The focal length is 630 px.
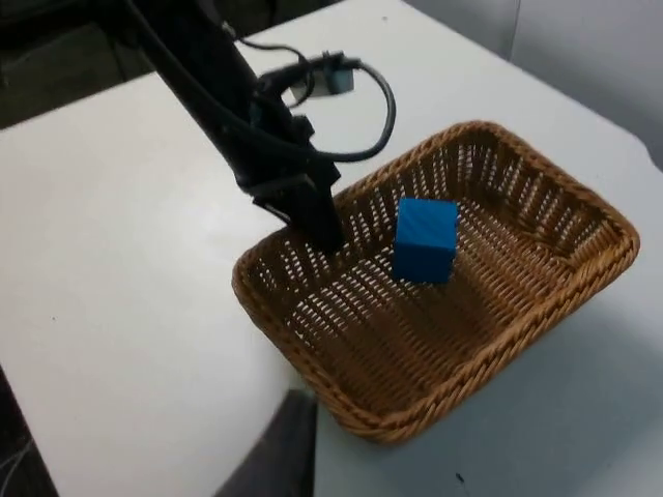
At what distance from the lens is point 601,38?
31.51 inches

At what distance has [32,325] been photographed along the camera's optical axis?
1.920 ft

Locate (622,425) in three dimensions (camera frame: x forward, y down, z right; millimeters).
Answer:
(516, 128, 236)

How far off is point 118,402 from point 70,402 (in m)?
0.039

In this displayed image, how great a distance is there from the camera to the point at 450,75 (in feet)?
2.930

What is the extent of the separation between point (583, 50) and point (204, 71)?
0.601m

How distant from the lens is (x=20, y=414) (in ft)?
1.749

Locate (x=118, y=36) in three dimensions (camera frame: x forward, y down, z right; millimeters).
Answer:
(398, -144, -132)

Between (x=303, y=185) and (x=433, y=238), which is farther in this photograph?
(x=433, y=238)

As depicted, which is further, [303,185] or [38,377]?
[38,377]

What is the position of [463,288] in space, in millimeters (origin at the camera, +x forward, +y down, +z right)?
(602, 21, 127)

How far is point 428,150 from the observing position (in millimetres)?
595

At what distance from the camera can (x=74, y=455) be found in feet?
1.630

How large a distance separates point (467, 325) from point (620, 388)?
135 millimetres

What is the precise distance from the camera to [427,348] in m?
0.555

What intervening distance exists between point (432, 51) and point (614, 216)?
0.507 metres

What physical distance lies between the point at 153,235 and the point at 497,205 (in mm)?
358

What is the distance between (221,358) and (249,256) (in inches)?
4.03

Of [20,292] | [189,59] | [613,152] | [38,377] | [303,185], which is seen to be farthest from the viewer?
[613,152]

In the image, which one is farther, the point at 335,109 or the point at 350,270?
the point at 335,109

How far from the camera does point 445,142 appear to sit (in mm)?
605

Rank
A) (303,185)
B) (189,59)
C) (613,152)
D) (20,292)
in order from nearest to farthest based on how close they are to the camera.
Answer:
(189,59) < (303,185) < (20,292) < (613,152)

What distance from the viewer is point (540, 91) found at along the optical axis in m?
0.865
